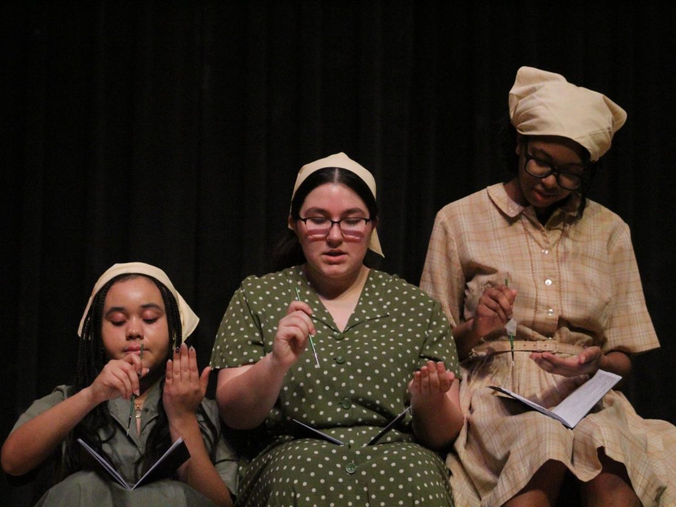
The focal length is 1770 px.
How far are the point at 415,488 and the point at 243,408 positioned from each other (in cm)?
63

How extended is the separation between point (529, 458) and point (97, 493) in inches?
42.7

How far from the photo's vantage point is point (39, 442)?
466cm

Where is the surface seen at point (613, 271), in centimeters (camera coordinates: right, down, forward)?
(87, 6, 563)

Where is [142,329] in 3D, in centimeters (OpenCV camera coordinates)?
(-56, 22, 507)

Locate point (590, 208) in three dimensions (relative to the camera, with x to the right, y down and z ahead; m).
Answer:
(0.81, -0.14, 5.70)

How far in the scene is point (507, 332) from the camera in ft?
17.7

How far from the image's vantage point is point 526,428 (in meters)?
4.63

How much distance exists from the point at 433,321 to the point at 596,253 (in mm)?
632

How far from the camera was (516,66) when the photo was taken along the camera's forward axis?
6.68 meters

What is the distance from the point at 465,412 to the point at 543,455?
0.76 m

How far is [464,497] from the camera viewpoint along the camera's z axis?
4.75 metres

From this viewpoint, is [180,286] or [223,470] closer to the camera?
[223,470]

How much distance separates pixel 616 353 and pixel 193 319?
1.32m

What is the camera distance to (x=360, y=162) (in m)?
6.41

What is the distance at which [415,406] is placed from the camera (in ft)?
15.7

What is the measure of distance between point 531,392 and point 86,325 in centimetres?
132

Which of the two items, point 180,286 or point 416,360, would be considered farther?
point 180,286

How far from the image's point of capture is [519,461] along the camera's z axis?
453cm

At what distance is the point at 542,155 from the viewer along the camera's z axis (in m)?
5.32
